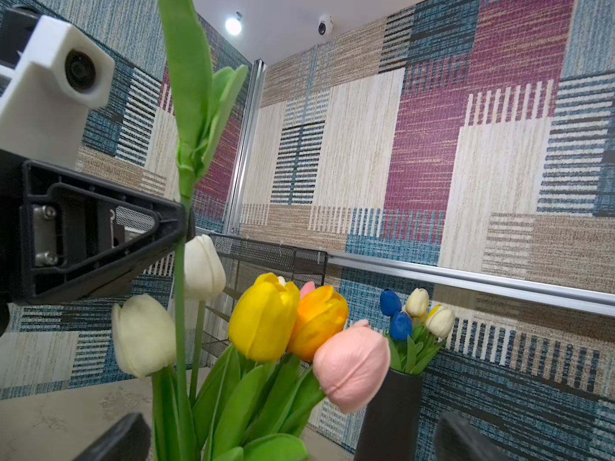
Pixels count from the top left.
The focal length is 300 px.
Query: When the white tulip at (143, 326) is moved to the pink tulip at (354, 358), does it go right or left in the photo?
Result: Right
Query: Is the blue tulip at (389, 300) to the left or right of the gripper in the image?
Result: Right
